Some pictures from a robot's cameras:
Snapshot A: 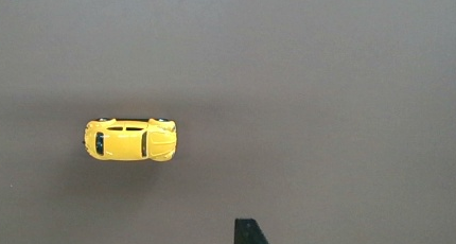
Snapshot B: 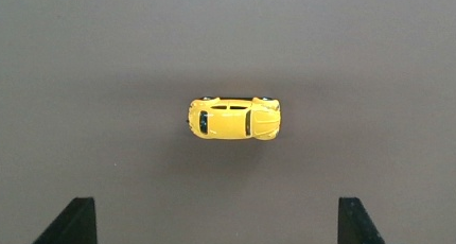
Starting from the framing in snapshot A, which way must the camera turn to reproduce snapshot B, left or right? Left
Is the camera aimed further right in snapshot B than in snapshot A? No
